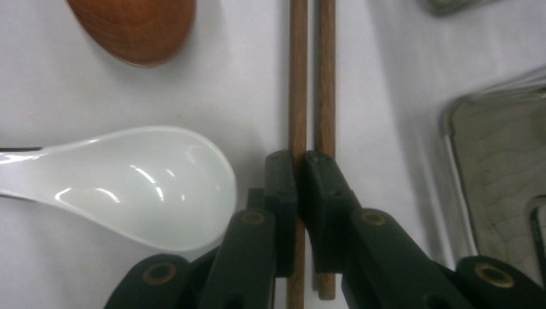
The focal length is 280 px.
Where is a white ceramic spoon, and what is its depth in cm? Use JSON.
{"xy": [143, 179], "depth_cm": 9.7}
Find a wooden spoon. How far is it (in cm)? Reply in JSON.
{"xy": [139, 28], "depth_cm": 8.5}
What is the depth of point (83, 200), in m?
0.096
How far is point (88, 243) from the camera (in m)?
0.109
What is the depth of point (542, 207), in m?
0.090
